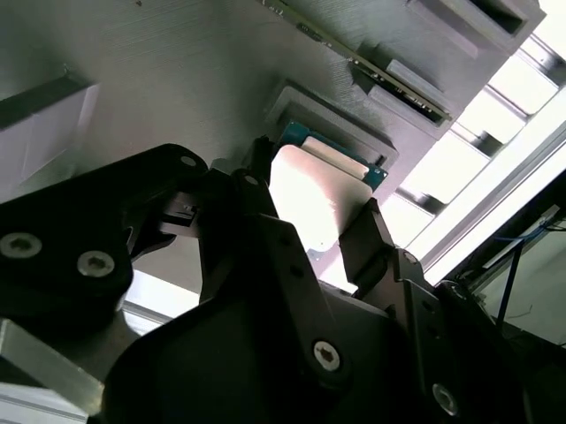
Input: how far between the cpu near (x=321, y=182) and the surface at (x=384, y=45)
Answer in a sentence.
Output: The direct distance between the cpu near (x=321, y=182) and the surface at (x=384, y=45) works out to 2.4 inches.
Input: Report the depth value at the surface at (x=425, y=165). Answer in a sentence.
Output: Seen from the camera, the surface at (x=425, y=165) lies at a depth of 6.8 inches.
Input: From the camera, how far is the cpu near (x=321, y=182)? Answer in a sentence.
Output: From the lens, the cpu near (x=321, y=182) is about 5.5 inches away.
